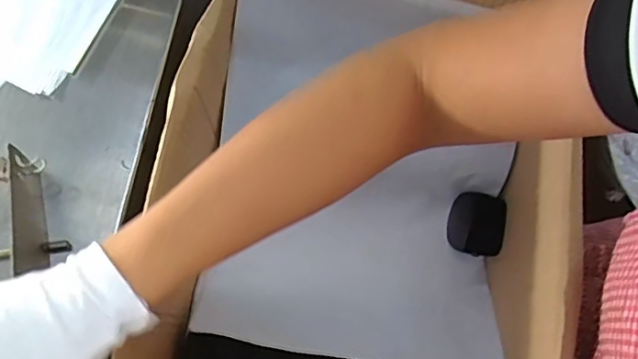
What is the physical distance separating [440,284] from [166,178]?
29.8cm

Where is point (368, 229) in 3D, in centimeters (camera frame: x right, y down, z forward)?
(4.9, 4.9, 56.9)

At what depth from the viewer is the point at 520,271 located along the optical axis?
476mm

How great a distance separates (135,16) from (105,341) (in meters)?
0.294

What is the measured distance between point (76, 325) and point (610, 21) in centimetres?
27.9

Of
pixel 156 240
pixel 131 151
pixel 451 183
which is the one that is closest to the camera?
pixel 156 240

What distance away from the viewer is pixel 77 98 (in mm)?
454

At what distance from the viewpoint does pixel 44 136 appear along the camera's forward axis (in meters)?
0.443

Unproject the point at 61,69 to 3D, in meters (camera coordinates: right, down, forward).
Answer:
(-0.204, -0.087, 0.450)

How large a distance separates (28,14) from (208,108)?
0.167 m

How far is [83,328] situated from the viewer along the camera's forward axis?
0.262m

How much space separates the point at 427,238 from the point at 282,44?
0.770ft

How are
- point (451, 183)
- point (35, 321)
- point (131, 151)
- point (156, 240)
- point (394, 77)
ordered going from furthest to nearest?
point (451, 183) → point (131, 151) → point (394, 77) → point (156, 240) → point (35, 321)

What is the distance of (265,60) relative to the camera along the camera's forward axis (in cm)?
51.8

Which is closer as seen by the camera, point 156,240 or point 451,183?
point 156,240

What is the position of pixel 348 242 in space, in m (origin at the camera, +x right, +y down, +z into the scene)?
(0.029, 0.063, 0.571)

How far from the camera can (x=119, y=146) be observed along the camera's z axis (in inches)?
17.38

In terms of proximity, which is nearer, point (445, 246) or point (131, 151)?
point (131, 151)

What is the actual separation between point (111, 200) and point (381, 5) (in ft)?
0.882

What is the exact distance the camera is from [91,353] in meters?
0.266

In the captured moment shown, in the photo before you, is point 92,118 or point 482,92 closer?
point 482,92

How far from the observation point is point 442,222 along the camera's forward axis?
1.845 ft

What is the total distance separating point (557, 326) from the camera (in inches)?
15.79
